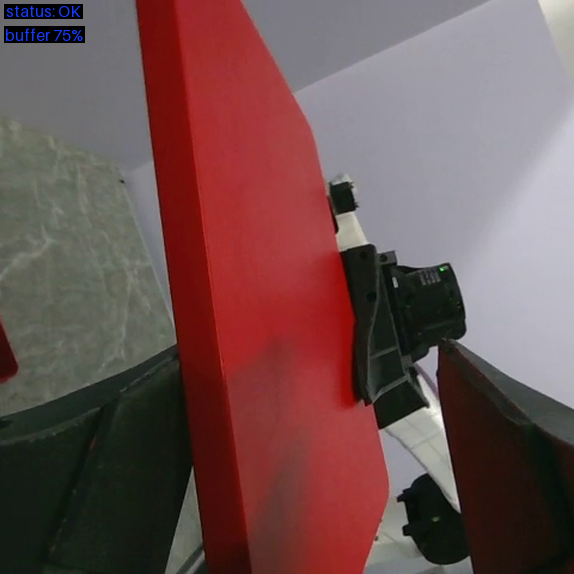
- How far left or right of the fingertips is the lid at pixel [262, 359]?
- 2.0 centimeters left.
